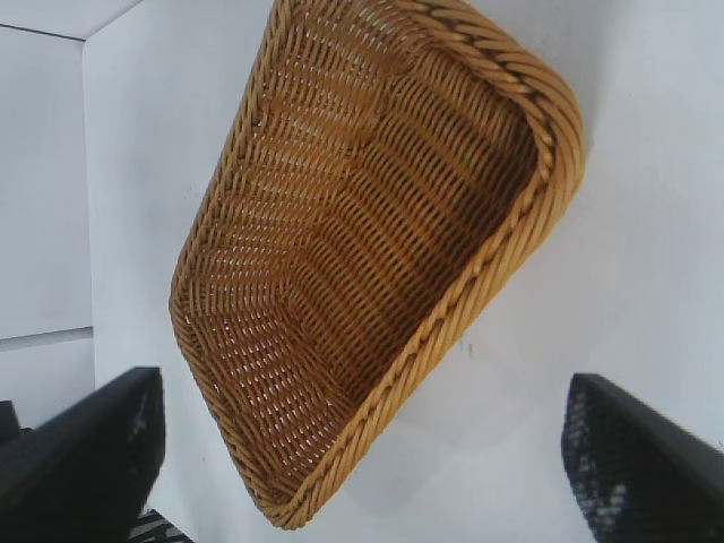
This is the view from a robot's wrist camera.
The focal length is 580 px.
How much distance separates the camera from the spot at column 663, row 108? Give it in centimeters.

Somewhere near 23.9 cm.

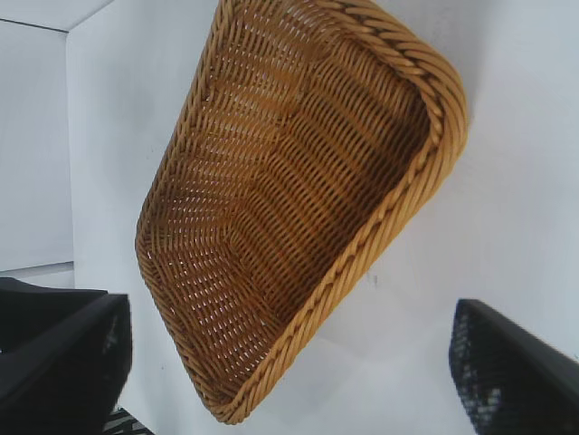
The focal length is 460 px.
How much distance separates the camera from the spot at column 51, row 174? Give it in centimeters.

Somewhere near 71.4 cm.

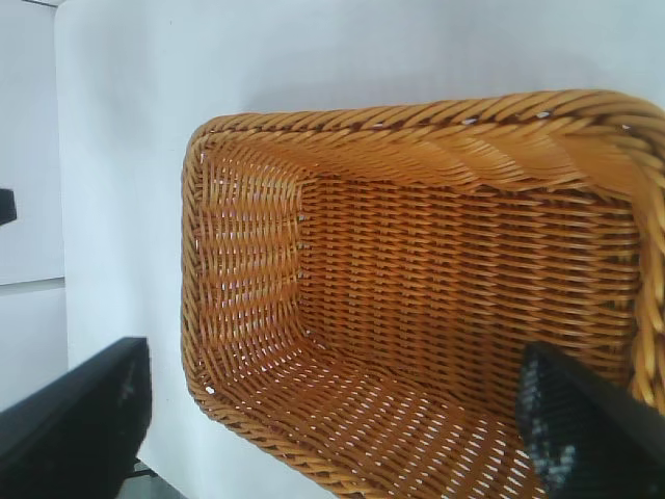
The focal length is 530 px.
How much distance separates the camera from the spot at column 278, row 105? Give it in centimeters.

Somewhere near 38.6 cm.

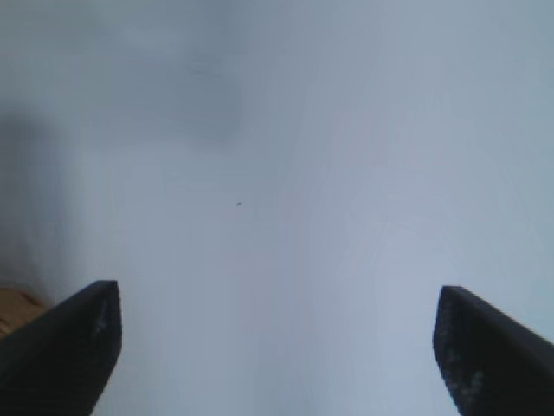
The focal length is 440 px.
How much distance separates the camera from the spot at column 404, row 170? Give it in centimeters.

Somewhere near 30.5 cm.

